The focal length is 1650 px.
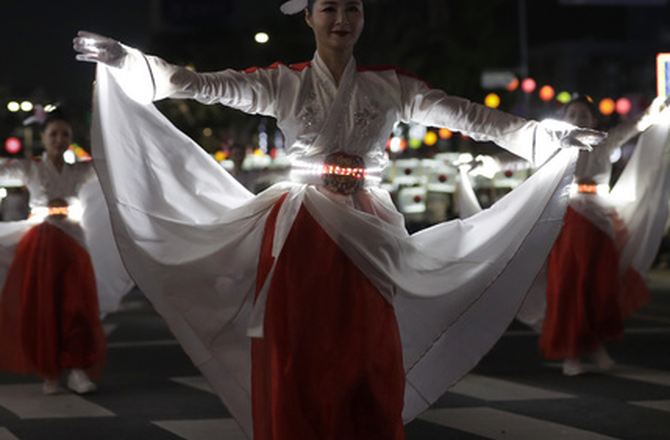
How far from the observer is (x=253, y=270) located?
7.10m

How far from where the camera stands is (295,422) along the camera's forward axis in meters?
6.54

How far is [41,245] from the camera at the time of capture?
1230 centimetres

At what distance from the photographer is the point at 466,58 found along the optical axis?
200 feet

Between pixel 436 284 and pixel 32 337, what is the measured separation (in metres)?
5.60

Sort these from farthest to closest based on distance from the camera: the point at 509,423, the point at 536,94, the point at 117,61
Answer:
1. the point at 536,94
2. the point at 509,423
3. the point at 117,61

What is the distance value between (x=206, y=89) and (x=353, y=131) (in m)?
0.65

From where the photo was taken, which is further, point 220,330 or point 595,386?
point 595,386

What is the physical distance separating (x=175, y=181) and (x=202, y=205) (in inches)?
6.2

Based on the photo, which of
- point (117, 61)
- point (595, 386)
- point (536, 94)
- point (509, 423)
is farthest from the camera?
point (536, 94)

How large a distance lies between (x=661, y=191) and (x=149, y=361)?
15.3ft

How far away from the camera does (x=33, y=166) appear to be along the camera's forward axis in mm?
12336

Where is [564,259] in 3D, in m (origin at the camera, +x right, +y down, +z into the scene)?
(1.76, 0.30, 12.66)

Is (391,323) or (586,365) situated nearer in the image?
(391,323)

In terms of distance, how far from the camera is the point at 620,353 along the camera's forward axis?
46.9 feet

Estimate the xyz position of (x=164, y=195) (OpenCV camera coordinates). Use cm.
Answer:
(-75, -11, 728)

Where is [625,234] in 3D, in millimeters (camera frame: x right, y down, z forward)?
(2289, 117, 13060)

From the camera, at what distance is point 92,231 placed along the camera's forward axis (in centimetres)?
1339

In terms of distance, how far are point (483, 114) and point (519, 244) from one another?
72 centimetres

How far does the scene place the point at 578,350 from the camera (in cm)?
1254

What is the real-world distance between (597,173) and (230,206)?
5727 millimetres

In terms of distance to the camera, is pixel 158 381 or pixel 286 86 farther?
pixel 158 381

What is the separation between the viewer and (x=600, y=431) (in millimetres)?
9349
